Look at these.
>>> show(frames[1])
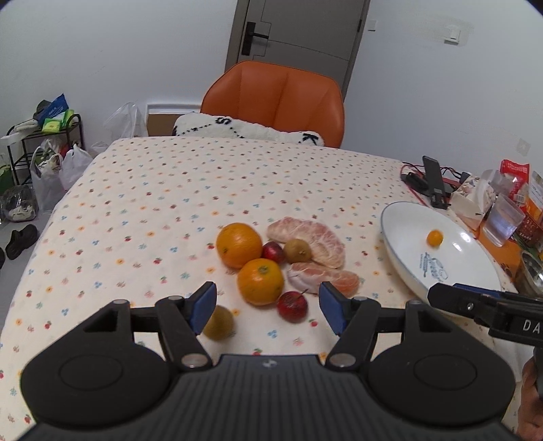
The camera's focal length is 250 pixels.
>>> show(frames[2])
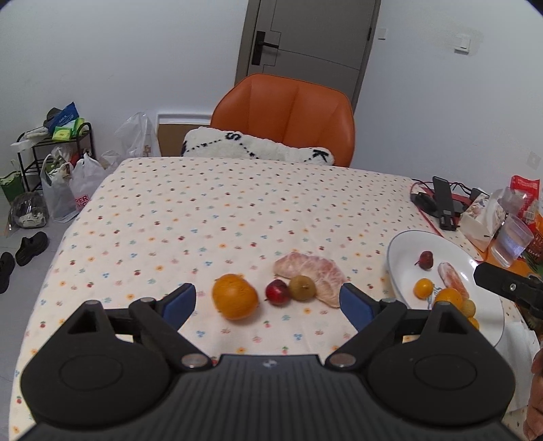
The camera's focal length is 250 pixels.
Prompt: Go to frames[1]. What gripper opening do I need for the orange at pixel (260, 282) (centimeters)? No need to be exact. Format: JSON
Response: {"answer_cm": 4}

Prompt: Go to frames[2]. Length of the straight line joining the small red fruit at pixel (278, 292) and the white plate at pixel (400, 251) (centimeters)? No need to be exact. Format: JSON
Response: {"answer_cm": 18}

